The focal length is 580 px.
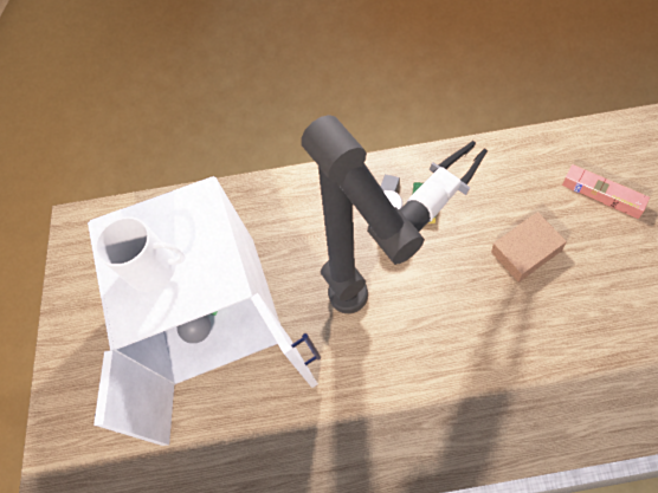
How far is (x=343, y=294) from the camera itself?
3.877 ft

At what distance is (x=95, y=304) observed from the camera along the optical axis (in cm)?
139.0

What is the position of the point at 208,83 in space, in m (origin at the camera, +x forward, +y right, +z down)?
(2.669, -0.536, -0.738)

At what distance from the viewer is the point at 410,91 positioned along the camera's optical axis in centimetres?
249.2

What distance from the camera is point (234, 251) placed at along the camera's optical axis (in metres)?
1.078

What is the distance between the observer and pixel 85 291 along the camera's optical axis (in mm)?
1408

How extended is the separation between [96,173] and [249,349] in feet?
5.177

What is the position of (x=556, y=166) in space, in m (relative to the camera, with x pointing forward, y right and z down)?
(1.367, 0.555, -0.196)

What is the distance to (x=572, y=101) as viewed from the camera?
7.716 feet

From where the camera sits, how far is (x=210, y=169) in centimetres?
246.1

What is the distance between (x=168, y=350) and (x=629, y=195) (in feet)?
3.552

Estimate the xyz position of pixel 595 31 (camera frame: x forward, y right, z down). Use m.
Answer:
(2.493, 1.199, -0.970)

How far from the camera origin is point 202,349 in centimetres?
129.7

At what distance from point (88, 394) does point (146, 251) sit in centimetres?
49.3

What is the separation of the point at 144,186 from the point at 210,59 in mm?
699

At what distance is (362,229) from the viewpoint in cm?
137.1

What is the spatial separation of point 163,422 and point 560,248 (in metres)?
0.907
